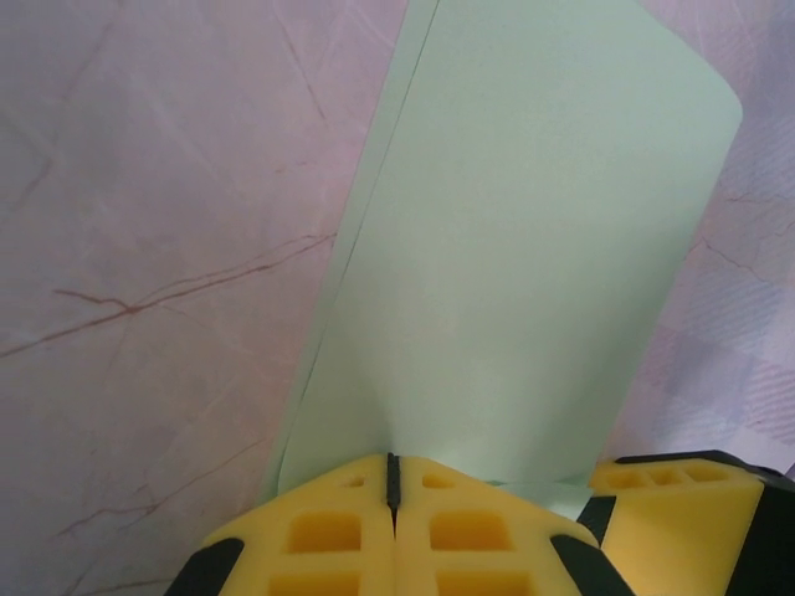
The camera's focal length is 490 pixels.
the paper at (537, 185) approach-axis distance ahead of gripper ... 2.9 cm
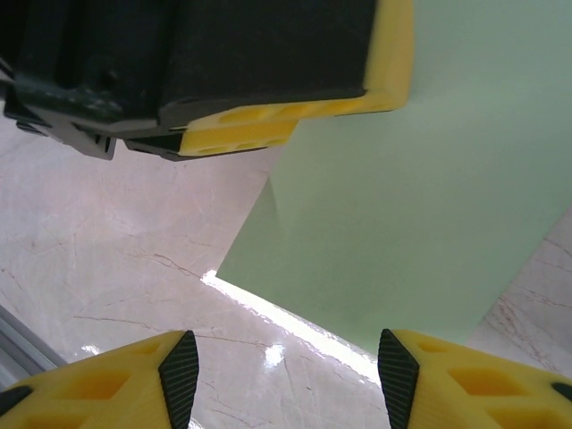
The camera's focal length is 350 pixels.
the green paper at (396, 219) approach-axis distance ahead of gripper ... 6.0 cm
